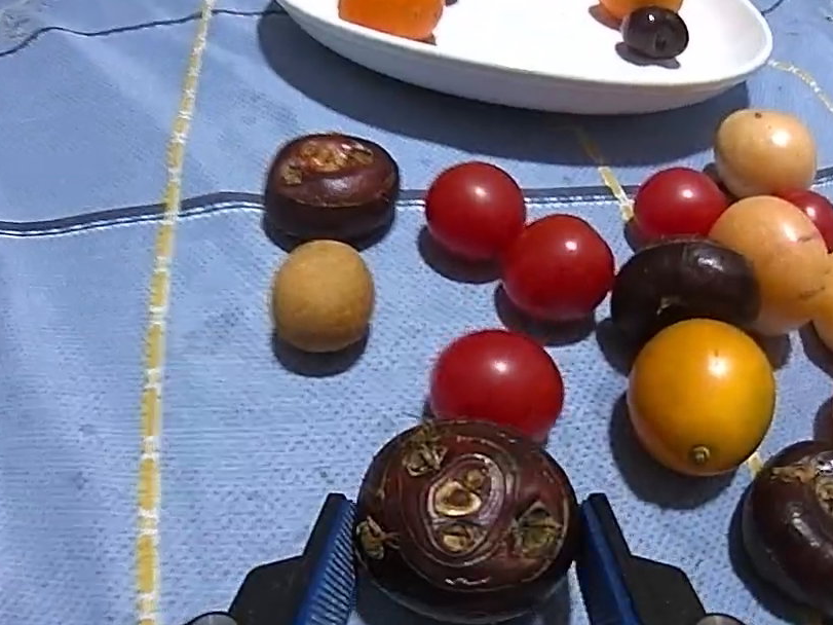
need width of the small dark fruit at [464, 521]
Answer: about 4.1 cm
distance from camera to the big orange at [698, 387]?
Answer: about 13.6 cm
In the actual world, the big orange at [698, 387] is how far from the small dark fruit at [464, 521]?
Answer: about 6.3 cm
